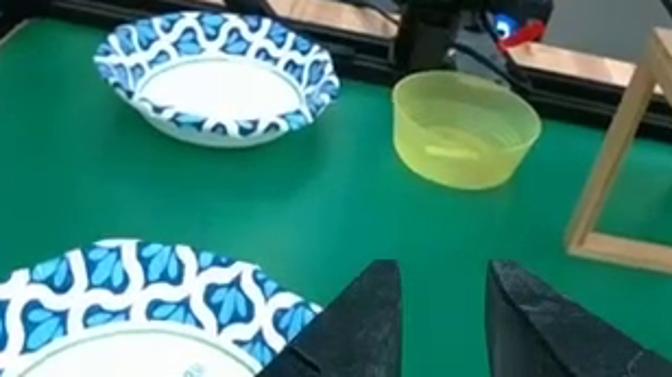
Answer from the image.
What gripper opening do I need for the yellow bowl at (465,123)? Around 12.0 centimeters.
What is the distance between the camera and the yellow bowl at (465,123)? Around 61.4 centimeters.
